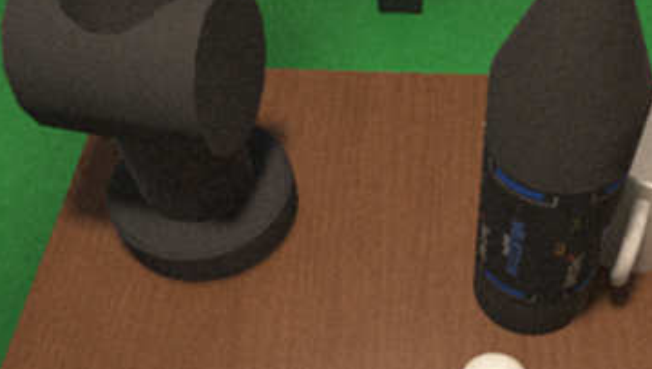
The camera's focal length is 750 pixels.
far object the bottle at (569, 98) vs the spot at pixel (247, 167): The spot at pixel (247, 167)
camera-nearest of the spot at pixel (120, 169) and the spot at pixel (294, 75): The spot at pixel (120, 169)
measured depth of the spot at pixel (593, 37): 289 millimetres
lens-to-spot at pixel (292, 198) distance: 520 millimetres
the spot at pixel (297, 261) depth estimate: 514 millimetres
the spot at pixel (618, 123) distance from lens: 308 millimetres
